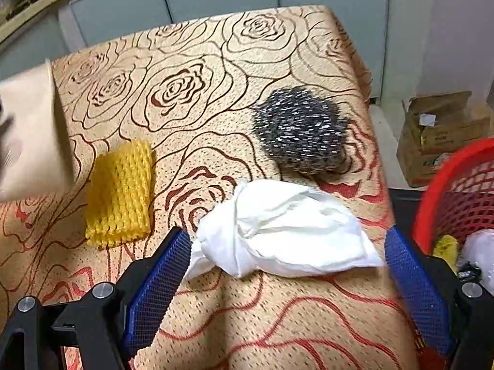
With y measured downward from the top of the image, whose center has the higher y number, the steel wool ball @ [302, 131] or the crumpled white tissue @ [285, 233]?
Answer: the crumpled white tissue
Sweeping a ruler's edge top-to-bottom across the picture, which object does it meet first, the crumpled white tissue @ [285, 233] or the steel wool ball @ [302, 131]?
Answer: the steel wool ball
